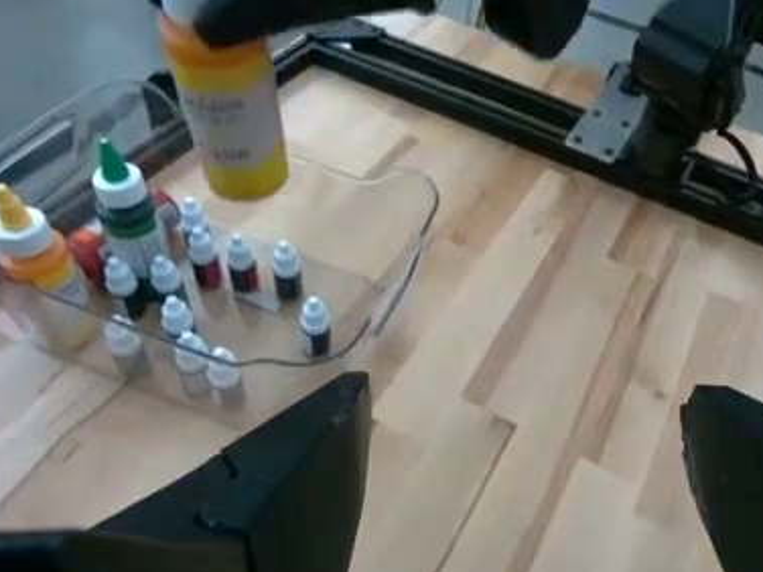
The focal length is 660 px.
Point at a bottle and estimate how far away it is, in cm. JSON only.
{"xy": [228, 88], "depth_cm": 23.5}
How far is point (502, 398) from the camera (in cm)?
44.4
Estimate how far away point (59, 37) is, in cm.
219.2
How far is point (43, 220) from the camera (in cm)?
36.0
